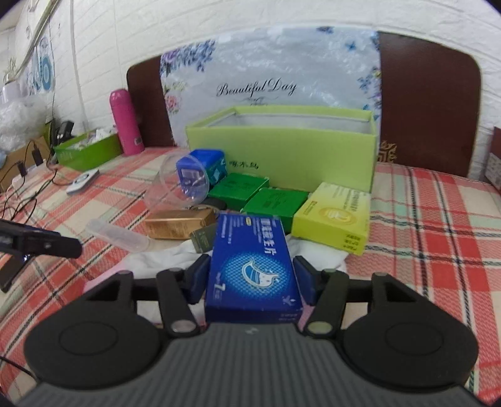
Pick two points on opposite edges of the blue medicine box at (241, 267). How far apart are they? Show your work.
Physical size ≈ 4.4 cm
Endpoints: (210, 267), (292, 269)
Size in pixels = sqrt((292 - 210)^2 + (269 - 267)^2) = 82 px
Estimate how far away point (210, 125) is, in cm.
39.7
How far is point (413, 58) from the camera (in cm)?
26.7
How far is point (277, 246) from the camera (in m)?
0.138
